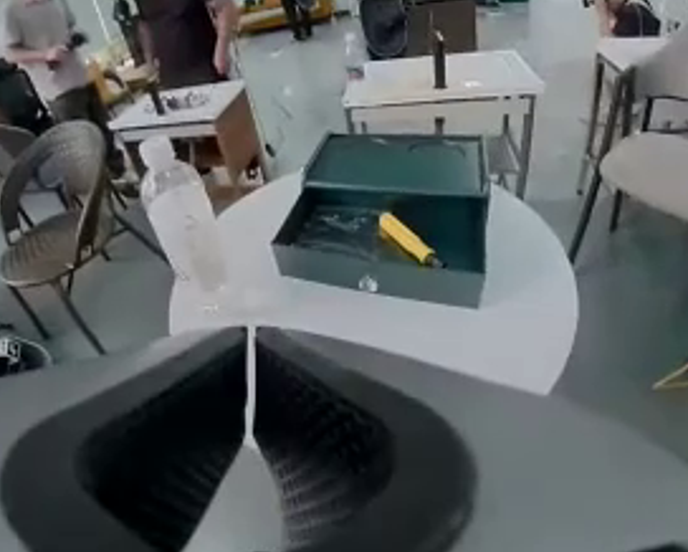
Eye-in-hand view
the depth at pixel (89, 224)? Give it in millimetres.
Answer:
932 millimetres
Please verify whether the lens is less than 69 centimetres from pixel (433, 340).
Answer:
Yes
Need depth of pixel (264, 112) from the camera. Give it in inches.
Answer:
126.2 inches
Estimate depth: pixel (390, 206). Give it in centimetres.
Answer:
53.0 centimetres
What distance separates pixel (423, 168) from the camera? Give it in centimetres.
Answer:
51.6 centimetres
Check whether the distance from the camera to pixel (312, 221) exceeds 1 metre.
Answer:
No
